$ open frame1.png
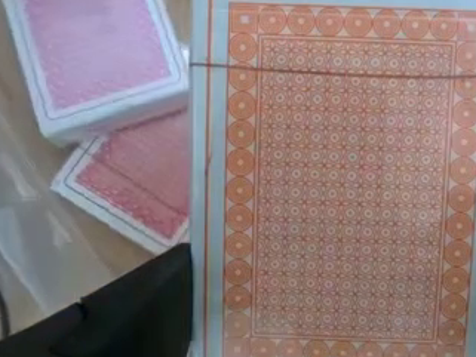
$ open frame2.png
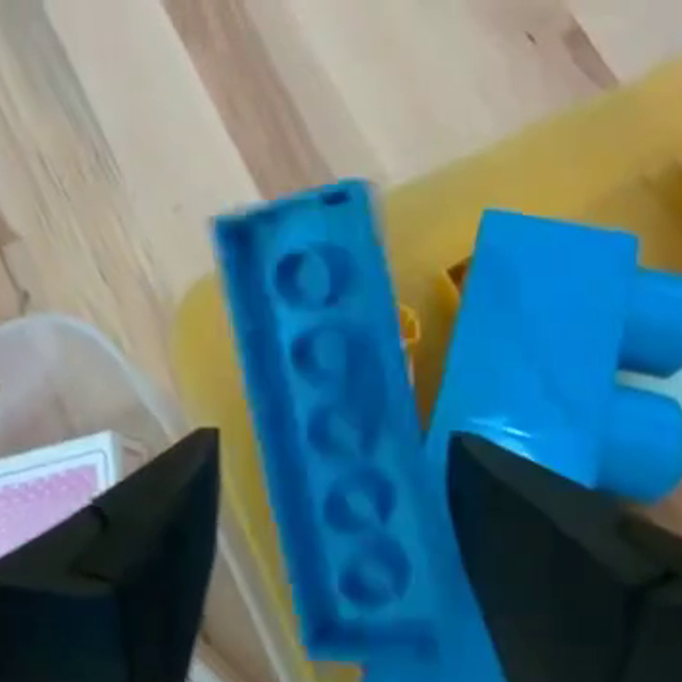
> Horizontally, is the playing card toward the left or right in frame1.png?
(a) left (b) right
b
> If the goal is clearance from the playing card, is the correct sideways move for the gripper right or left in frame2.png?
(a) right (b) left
a
